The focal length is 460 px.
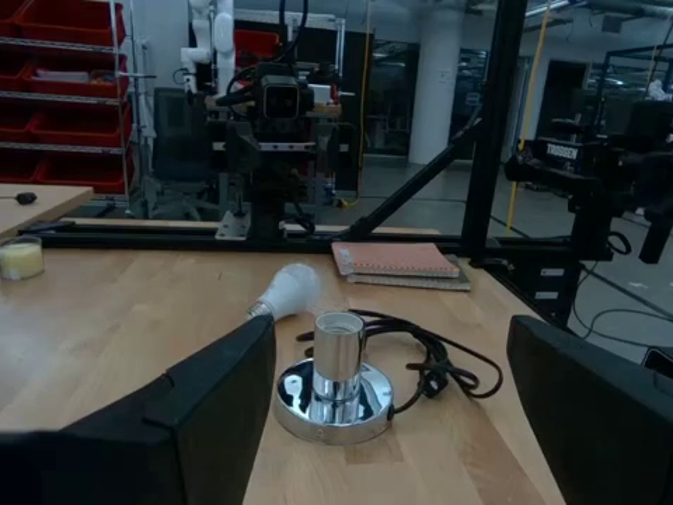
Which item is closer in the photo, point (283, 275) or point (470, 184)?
point (283, 275)

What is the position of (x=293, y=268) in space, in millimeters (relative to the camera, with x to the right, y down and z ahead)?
(-51, 19, 549)

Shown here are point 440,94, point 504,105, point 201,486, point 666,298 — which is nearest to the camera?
point 201,486

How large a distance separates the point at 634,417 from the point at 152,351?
0.466m

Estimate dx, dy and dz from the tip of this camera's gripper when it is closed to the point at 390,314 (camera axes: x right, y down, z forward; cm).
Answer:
(5.5, 5.9, 46.3)

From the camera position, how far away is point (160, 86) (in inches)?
125.97

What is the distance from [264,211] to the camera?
746 mm

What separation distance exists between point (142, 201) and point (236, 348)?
11.298 ft

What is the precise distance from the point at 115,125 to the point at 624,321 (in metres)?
3.129

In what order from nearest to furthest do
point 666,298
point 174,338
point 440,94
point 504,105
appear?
point 174,338 < point 504,105 < point 666,298 < point 440,94

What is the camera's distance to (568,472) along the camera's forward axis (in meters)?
0.082

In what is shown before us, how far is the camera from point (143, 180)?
3160 mm

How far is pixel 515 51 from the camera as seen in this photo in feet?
2.236

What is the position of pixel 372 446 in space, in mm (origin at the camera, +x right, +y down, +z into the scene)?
(28, 151, 350)

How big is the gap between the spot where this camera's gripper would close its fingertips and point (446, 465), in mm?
273

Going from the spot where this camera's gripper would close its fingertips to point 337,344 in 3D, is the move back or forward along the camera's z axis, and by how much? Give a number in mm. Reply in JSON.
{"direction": "forward", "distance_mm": 247}

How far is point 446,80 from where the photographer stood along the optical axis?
463.4cm

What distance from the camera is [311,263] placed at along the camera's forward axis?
28.60 inches

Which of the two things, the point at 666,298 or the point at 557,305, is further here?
the point at 666,298

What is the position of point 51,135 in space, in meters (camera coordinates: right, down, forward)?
(-1.716, -0.705, 2.777)

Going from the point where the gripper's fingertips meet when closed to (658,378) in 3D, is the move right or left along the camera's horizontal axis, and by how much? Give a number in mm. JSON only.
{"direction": "right", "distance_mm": 39}

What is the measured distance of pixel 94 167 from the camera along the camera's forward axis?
2941mm

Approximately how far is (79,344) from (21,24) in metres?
2.831

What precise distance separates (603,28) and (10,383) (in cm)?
545.2

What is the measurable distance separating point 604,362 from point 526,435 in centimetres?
34.0

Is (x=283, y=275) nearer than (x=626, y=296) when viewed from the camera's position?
Yes

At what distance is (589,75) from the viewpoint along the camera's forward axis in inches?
170.95
